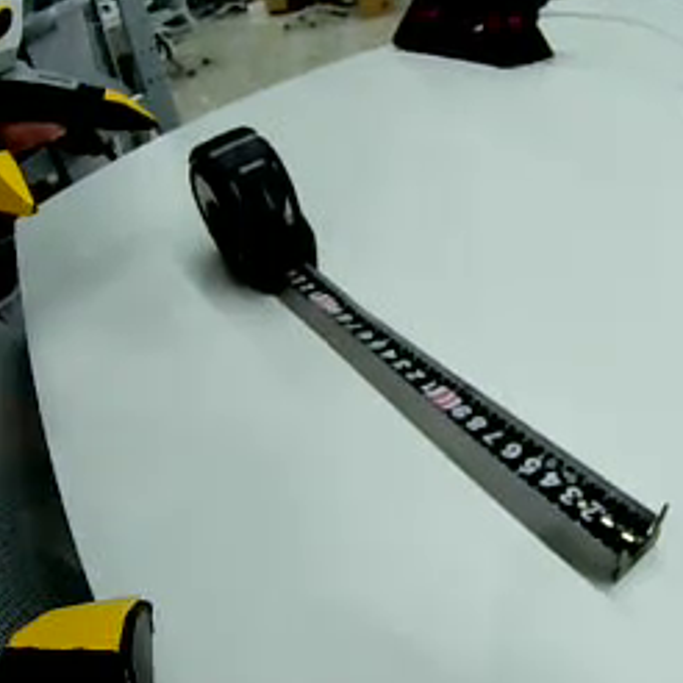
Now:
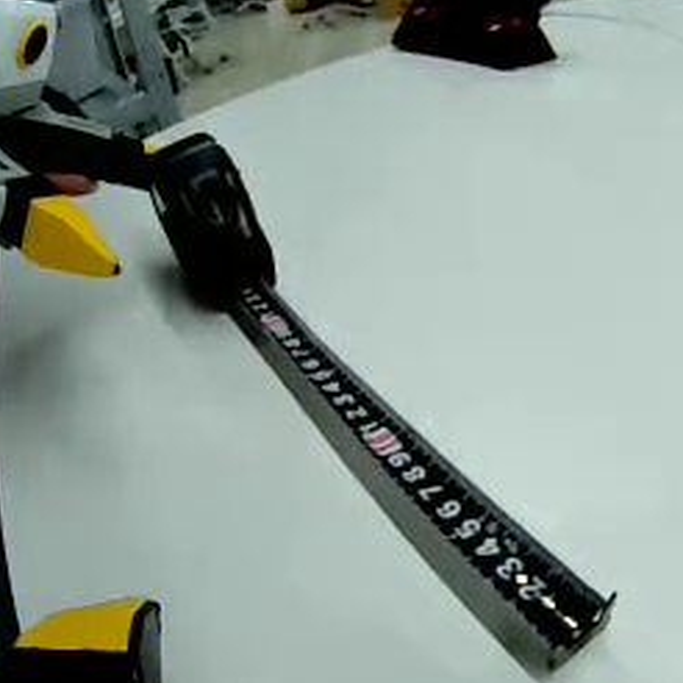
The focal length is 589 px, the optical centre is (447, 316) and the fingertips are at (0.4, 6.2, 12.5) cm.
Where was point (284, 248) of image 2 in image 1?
[321, 235]
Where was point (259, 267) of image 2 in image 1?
[303, 251]
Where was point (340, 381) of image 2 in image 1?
[395, 349]
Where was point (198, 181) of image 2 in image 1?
[247, 171]
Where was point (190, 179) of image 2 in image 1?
[238, 169]
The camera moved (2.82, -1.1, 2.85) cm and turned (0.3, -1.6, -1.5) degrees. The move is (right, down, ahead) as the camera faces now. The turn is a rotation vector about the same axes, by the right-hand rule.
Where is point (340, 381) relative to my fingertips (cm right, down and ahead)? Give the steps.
Same point in image 1: (395, 349)
Lens distortion: small
With the camera's turn undone = (395, 349) rotated by (-0.3, 1.6, 1.5) degrees = (411, 351)
Parallax in x = 411 − 340 = 71 px
Pixels from centre = 411 − 447 = -36 px
Depth = (focal length × move right − pixels from centre × move ahead) ÷ parallax = (589 × 2.82 − (-36) × 2.85) ÷ 71 = (1660.98 − (-102.6)) ÷ 71 = 1763.58 ÷ 71 = 24.8 cm
Right of the camera = (x − centre x) × depth ÷ focal length = (340 − 447) × 24.8 ÷ 589 = -4.5 cm
Down from the camera = (y − centre y) × depth ÷ focal length = (381 − 316) × 24.8 ÷ 589 = 2.7 cm
Offset = (right, down, depth) − fingertips = (-4.5, 2.7, 24.8) − (0.4, 6.2, 12.5) = (-4.9, -3.5, 12.3) cm
Between the fingers? no
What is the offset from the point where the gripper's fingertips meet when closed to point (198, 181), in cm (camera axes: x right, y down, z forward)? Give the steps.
Same point in image 1: (247, 171)
Lens distortion: too large to triangulate
Depth by eye ≈ 27.8 cm
Right of the camera ≈ -12.8 cm
Down from the camera ≈ -6.9 cm
Offset = (right, down, depth) − fingertips = (-12.8, -6.9, 27.8) − (0.4, 6.2, 12.5) = (-13.2, -13.1, 15.3) cm
Between the fingers? no
